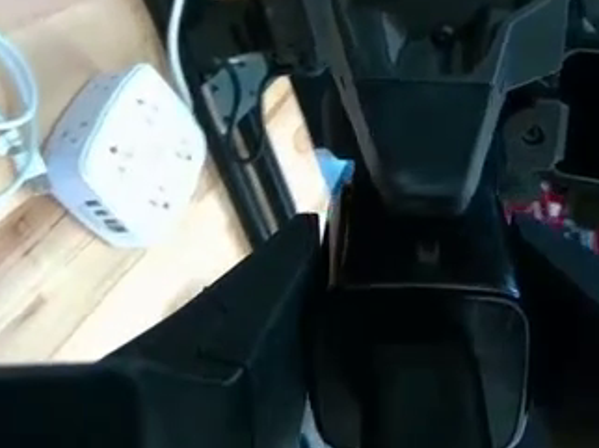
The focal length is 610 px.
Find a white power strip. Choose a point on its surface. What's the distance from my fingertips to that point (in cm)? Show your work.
Where the fingertips would meet: at (426, 241), depth: about 10.9 cm
White power strip: at (123, 153), depth: about 40.2 cm
Ahead = object depth - fingertip depth = 40.2 - 10.9 = 29.3 cm
Right of the fingertips: about -17.3 cm
Down from the fingertips: about -0.8 cm
Distance = sqrt(ahead^2 + right^2 + down^2) = sqrt(29.3^2 + (-17.3)^2 + (-0.8)^2) = 34.0 cm
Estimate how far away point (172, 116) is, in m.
0.452
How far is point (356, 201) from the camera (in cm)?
9.8
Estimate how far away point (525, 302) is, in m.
0.086
